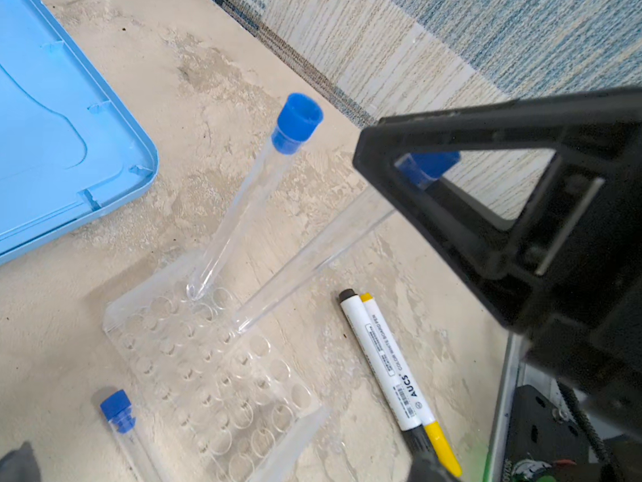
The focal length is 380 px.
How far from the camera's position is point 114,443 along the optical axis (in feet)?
0.64

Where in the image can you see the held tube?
(311,252)

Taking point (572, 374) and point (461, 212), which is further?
point (461, 212)

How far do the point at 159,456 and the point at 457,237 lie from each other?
0.19 m

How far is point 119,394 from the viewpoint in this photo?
0.20 meters

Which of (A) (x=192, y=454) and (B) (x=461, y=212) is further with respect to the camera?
(A) (x=192, y=454)

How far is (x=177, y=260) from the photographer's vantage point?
0.28 m

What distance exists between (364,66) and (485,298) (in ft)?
1.46

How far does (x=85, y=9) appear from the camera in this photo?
1.166ft

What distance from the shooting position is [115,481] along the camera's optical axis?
187 mm

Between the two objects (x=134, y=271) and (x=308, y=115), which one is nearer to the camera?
(x=308, y=115)

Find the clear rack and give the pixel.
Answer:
(208, 394)

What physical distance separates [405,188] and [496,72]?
0.39 metres

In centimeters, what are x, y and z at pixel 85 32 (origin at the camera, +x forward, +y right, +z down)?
(34.0, -23.1, -19.4)

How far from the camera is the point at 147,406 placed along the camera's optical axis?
0.704 feet

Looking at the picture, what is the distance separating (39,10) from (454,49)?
0.43m

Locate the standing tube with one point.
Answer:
[243, 204]

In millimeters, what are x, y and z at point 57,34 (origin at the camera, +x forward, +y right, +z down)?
(305, -237, -177)

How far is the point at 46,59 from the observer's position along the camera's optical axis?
289 millimetres

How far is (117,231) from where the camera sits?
0.26 metres
